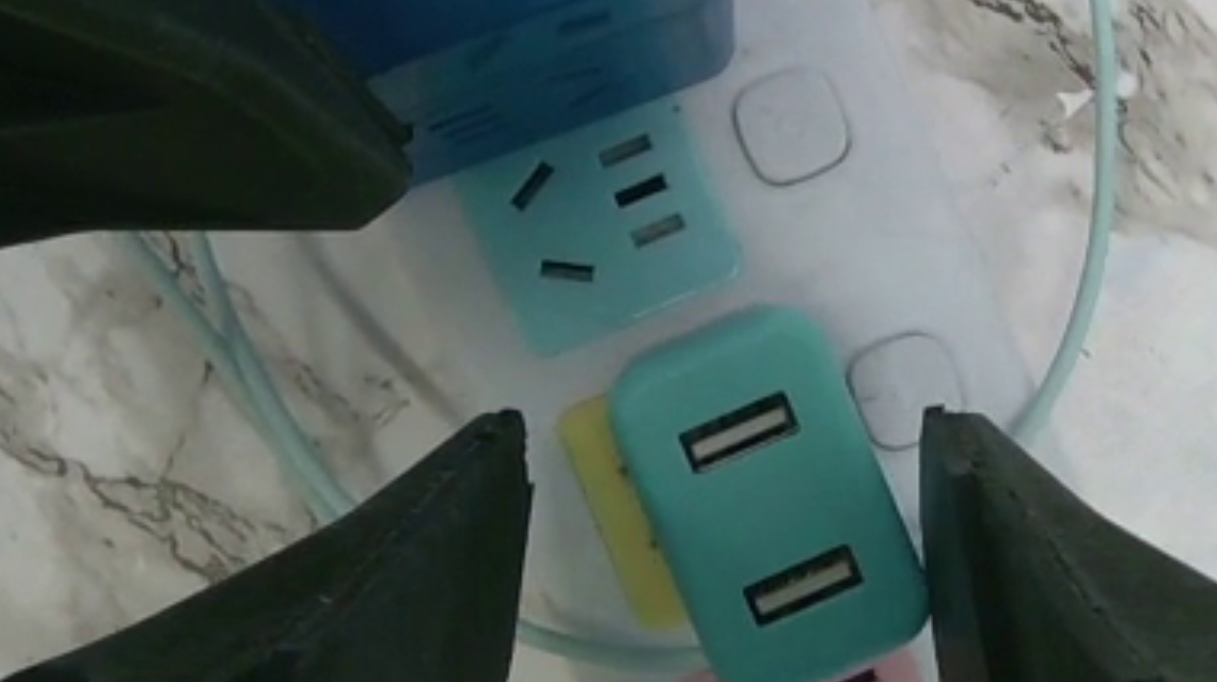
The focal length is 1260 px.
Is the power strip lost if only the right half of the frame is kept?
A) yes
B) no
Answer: B) no
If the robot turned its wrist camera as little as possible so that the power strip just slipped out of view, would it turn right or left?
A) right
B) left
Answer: B) left
